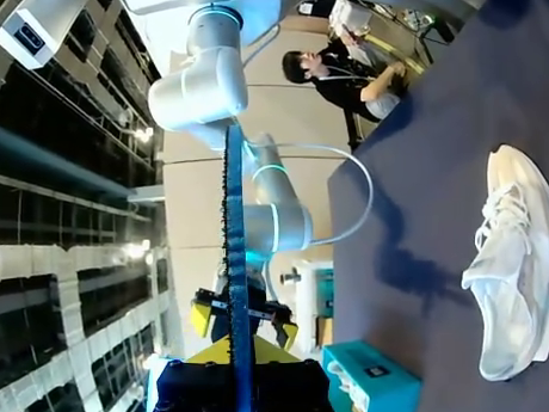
[request] In terms of distance to the camera, which is greater: point 439,287 or point 36,229?
[reply] That's point 36,229.
[request] How far does the camera sit from point 443,319?
[reply] Its depth is about 15.0 in.
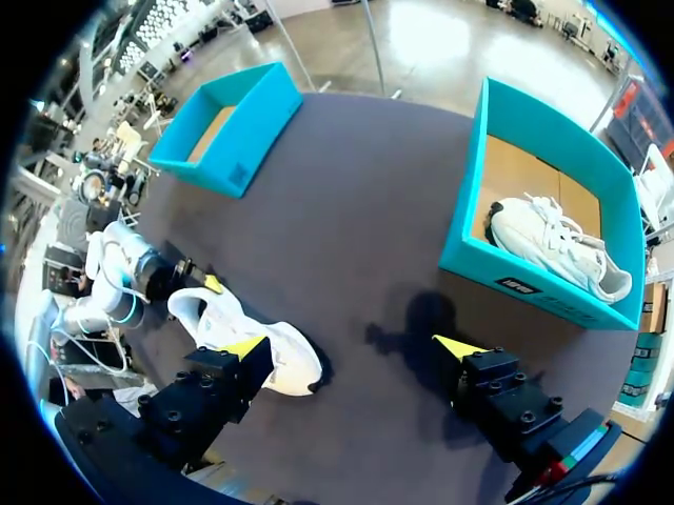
[request] In terms of distance to the camera, which is greater: point 293,161 or point 387,281?
[reply] That's point 293,161.
[request] How far does the camera sit from point 305,354?
[reply] Its depth is about 11.4 in.
